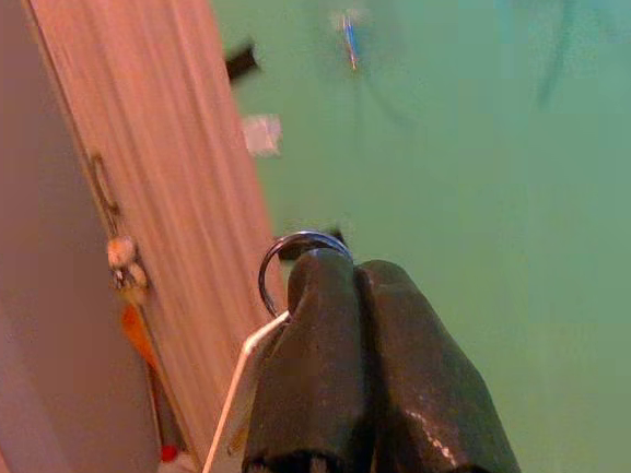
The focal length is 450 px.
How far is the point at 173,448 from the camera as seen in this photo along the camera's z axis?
109.2 cm

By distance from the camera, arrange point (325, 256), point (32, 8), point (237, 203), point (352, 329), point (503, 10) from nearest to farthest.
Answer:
point (352, 329)
point (325, 256)
point (503, 10)
point (237, 203)
point (32, 8)

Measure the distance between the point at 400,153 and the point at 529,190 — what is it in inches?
3.06

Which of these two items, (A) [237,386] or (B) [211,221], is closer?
(A) [237,386]

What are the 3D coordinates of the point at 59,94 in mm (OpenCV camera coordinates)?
(-507, -282, 885)

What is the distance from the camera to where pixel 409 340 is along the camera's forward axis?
0.210ft

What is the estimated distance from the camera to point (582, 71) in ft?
0.700

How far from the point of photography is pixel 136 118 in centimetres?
70.0

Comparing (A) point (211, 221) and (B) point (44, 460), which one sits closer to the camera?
(A) point (211, 221)

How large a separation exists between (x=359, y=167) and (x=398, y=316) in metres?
0.235

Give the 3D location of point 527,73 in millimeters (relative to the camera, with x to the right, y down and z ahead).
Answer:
(109, -84, 226)

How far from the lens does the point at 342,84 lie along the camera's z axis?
28.0 centimetres

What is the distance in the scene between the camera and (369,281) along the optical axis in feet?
0.263

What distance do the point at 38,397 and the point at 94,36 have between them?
720 millimetres

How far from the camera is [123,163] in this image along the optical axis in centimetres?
76.3

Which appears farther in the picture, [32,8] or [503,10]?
[32,8]

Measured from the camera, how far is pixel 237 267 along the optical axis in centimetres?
66.8

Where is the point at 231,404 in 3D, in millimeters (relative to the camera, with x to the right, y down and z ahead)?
(-16, 32, 85)

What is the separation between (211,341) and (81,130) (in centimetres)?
44.4

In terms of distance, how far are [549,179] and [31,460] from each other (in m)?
1.084

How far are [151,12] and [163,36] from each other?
3.4cm

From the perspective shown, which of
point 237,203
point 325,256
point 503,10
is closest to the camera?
point 325,256

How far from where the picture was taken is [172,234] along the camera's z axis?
0.739 meters
